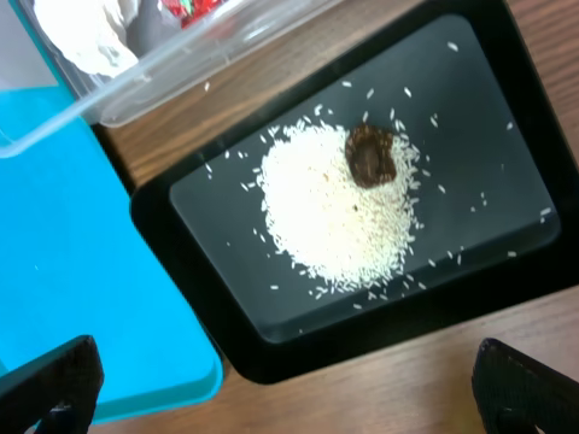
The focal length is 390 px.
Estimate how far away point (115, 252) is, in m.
0.357
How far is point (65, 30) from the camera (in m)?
0.245
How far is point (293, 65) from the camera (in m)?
0.265
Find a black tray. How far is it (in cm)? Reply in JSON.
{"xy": [284, 333], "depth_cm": 34.2}
